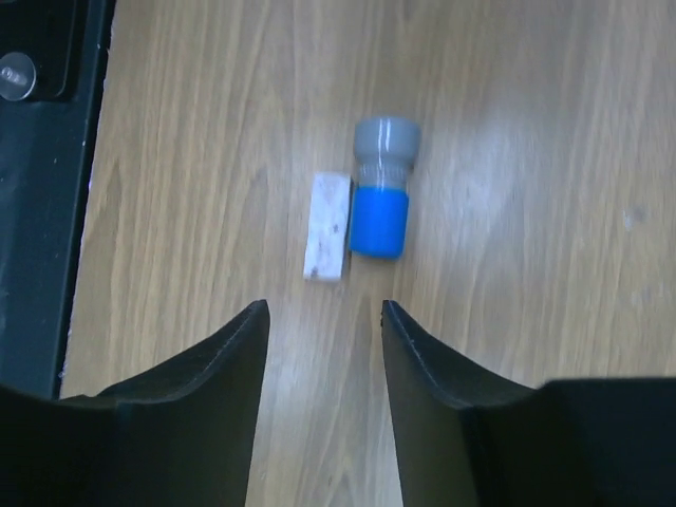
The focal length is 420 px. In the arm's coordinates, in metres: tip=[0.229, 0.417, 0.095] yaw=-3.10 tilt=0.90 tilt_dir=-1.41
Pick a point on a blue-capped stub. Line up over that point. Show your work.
Blue-capped stub: at (378, 208)
Where the gripper would land: (352, 294)
Error right in the image ≈ 0.017 m
Error up in the image ≈ 0.042 m
Image right, in the arm's axes = (cos(yaw), sin(yaw)) = (cos(-3.10), sin(-3.10)) = (-0.999, -0.042)
Image up, in the arm's axes = (-sin(yaw), cos(yaw)) = (0.042, -0.999)
Move = error right · image right + error up · image up = 0.017 · (-0.999, -0.042) + 0.042 · (0.042, -0.999) = (-0.015, -0.043) m
Target = tip + move = (0.229, 0.417) + (-0.015, -0.043) = (0.214, 0.374) m
Distance to move = √((-0.015)² + (-0.043)²) = 0.046 m
Already lined up (within 0.02 m)? 0.046 ≥ 0.02, so no
